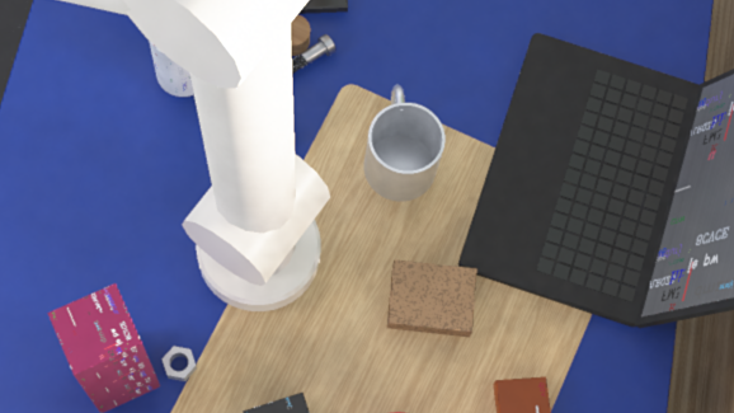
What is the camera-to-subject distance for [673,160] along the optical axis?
151.9cm

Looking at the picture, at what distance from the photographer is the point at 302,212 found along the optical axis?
1.303m

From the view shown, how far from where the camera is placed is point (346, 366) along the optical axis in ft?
4.678

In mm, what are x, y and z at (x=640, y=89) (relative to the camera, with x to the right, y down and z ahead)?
(322, -138, 1547)

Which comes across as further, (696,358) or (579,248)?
(696,358)

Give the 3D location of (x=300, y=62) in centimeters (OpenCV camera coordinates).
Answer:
(-7.8, -16.8, 152.9)

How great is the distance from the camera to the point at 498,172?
4.924 feet

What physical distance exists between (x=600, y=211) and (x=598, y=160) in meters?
0.063

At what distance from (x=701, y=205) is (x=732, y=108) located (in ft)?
0.392

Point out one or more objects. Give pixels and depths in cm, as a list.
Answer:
- mug [403, 149]: 151.2 cm

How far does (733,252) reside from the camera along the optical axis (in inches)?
52.72

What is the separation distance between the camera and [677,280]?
4.627 ft

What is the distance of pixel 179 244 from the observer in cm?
146.3

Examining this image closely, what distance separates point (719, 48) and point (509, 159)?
0.548 m

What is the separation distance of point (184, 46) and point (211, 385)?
0.604 m

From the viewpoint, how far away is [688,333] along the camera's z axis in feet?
5.726
